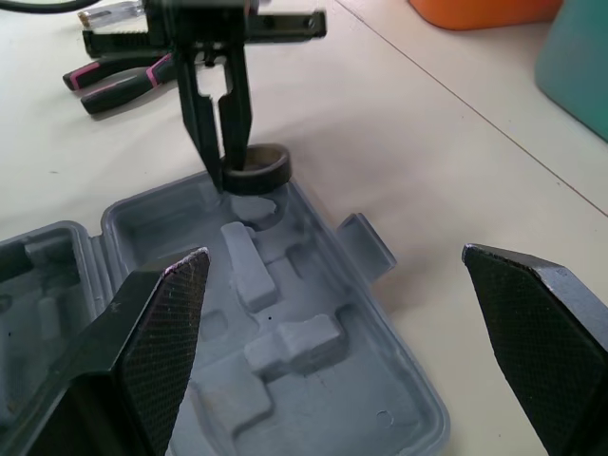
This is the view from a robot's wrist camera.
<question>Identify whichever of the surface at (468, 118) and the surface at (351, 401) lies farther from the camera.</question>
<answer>the surface at (468, 118)</answer>
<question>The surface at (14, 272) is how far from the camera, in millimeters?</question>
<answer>221 millimeters</answer>
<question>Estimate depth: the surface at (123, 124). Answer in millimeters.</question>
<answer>302 millimeters</answer>
